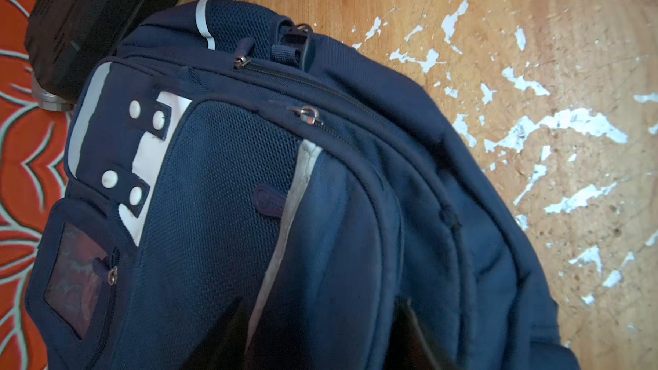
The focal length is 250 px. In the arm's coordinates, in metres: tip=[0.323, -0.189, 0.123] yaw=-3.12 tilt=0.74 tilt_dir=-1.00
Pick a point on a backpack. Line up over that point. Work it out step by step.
Backpack: pixel (285, 244)
Spot straight below the gripper: (374, 259)
Offset right in the picture: about -0.011 m
Offset up in the picture: about 0.024 m
Picture right, in the arm's axes = (cos(yaw), sin(yaw)) = (cos(-3.12), sin(-3.12)) = (-1.000, -0.022)
Picture up, in the arm's axes = (-sin(yaw), cos(yaw)) = (0.022, -1.000)
Move = offset right * picture right + offset up * picture up = -0.011 * (-1.000, -0.022) + 0.024 * (0.022, -1.000) = (0.012, -0.024) m
Goal = tip + move = (0.323, -0.189) + (0.012, -0.024) = (0.335, -0.213) m
Distance to move = sqrt(0.012^2 + (-0.024)^2) = 0.027 m
Lined up before the move (within 0.02 m)? 0.027 >= 0.02, so no
